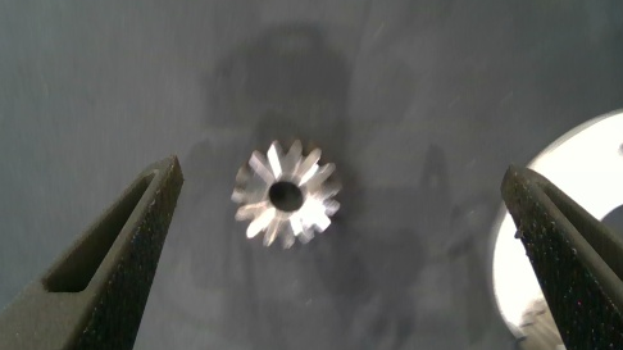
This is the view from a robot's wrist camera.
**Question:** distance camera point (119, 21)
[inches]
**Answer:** 6.7 in

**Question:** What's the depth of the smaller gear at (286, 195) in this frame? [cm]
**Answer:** 17.1 cm

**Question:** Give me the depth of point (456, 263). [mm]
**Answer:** 210 mm

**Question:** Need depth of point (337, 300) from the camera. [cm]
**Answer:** 20.8 cm

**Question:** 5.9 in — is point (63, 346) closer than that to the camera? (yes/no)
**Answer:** Yes

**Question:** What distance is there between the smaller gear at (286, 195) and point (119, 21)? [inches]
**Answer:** 3.9 in

